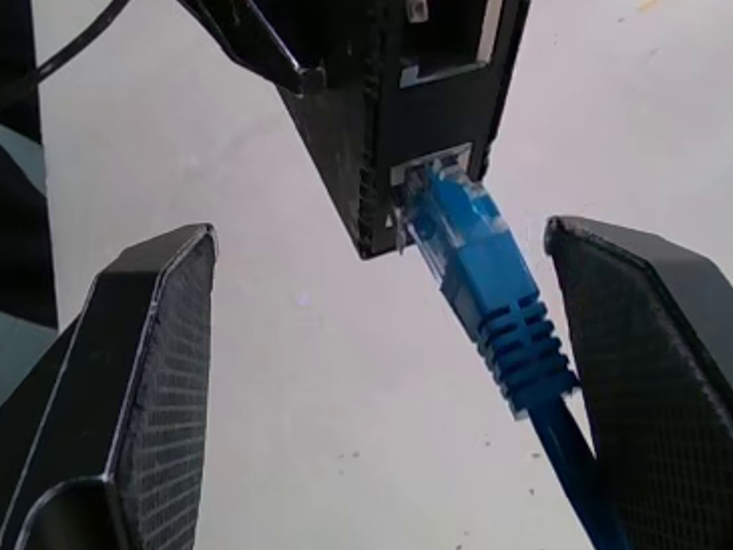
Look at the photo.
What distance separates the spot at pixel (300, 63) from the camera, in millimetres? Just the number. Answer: 96
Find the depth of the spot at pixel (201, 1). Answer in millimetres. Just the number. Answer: 99
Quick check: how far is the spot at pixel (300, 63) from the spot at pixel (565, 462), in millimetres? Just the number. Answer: 57
